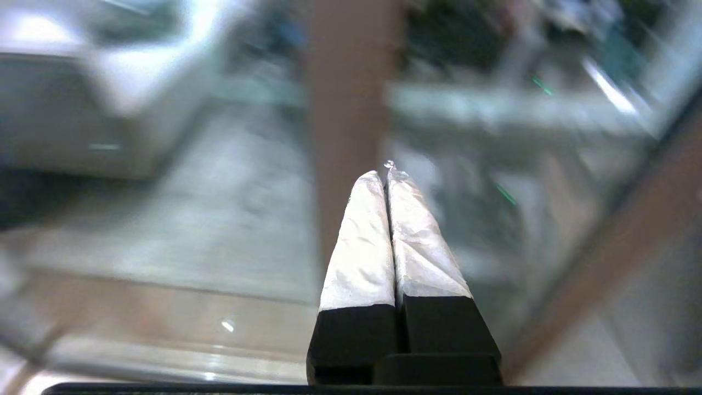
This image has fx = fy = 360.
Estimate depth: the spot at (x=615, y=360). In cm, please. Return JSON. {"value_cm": 108.0}
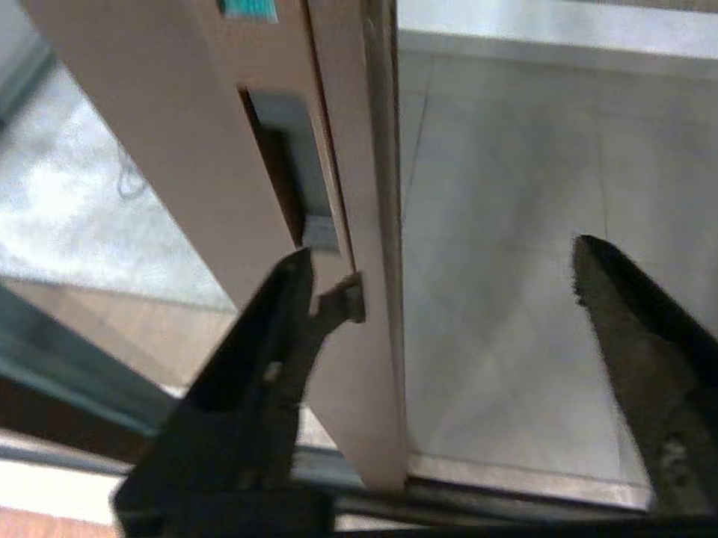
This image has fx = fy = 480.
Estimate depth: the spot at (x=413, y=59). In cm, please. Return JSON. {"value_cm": 169.0}
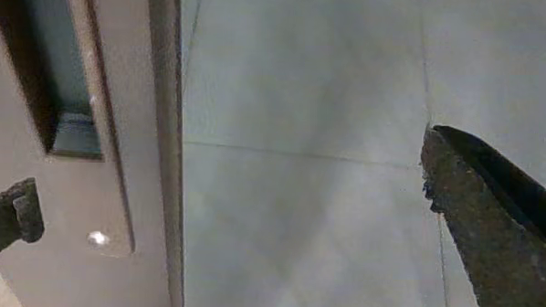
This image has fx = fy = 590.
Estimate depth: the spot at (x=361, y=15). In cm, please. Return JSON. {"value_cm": 158.6}
